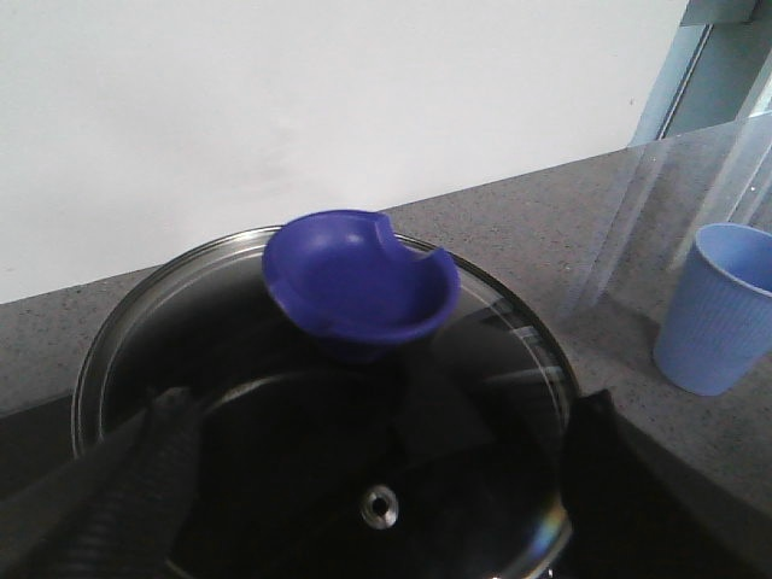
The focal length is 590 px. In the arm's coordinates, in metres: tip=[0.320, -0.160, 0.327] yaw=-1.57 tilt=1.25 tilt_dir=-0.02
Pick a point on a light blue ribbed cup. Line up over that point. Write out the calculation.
Light blue ribbed cup: at (717, 328)
Going straight down, the gripper lands at: (358, 573)
Gap right in the image ≈ 0.225 m
Gap up in the image ≈ 0.198 m
Image right, in the arm's axes = (cos(yaw), sin(yaw)) = (cos(-1.57), sin(-1.57)) = (0.001, -1.000)
Image up, in the arm's axes = (-sin(yaw), cos(yaw)) = (1.000, 0.001)
Move = gap right × image right + gap up × image up = 0.225 × (0.001, -1.000) + 0.198 × (1.000, 0.001) = (0.198, -0.225) m
Goal = tip + move = (0.320, -0.160) + (0.198, -0.225) = (0.518, -0.385) m
Distance to move = √(0.198² + (-0.225)²) = 0.300 m
Already lined up (within 0.02 m)? 0.300 ≥ 0.02, so no
